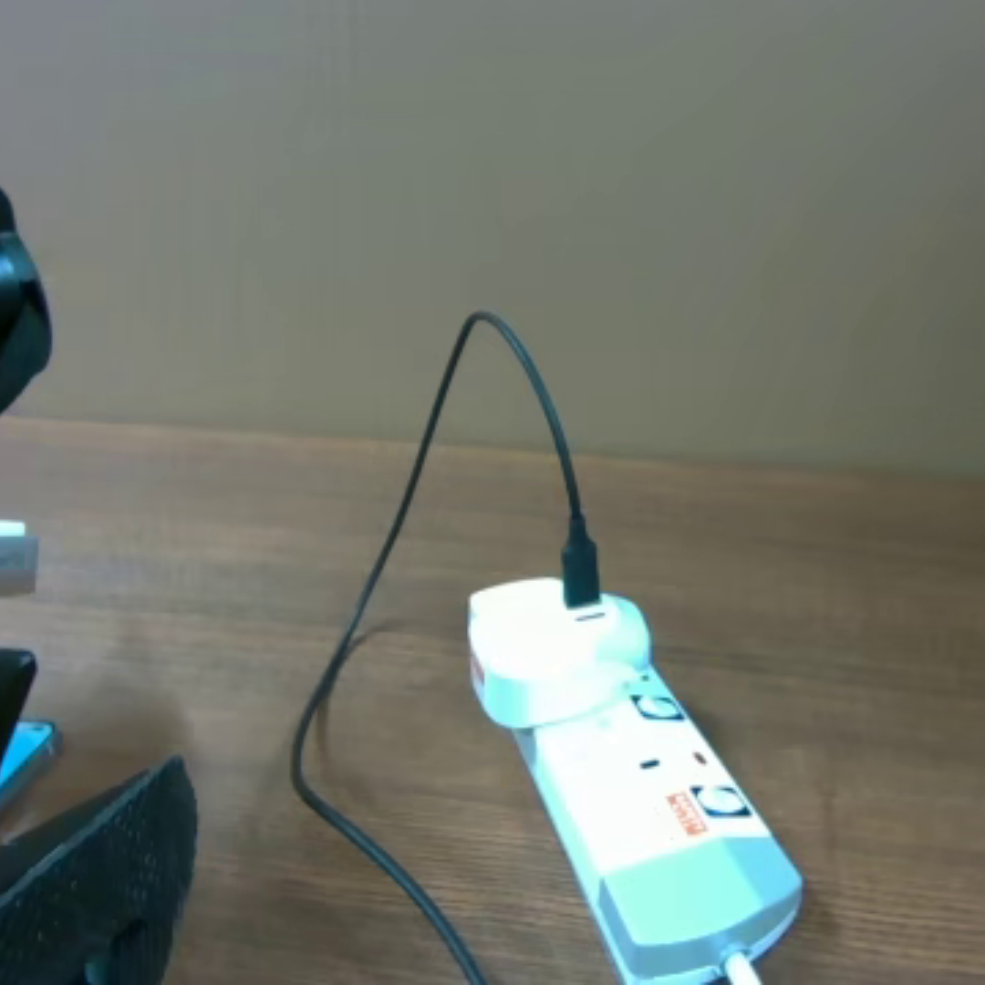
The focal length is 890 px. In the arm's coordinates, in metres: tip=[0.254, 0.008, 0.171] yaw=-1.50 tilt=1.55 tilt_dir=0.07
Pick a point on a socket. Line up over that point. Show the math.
Socket: pixel (638, 803)
Spot straight below the gripper: below the image
Gap right in the image ≈ 0.012 m
Gap up in the image ≈ 0.162 m
Image right, in the arm's axes = (cos(yaw), sin(yaw)) = (cos(-1.50), sin(-1.50)) = (0.071, -0.997)
Image up, in the arm's axes = (-sin(yaw), cos(yaw)) = (0.997, 0.071)
Move = gap right * image right + gap up * image up = 0.012 * (0.071, -0.997) + 0.162 * (0.997, 0.071) = (0.162, 0.000) m
Target = tip + move = (0.254, 0.008) + (0.162, 0.000) = (0.416, 0.008) m
Length of the move = sqrt(0.162^2 + 0.000^2) = 0.162 m
Lined up already (within 0.02 m)? 0.162 >= 0.02, so no
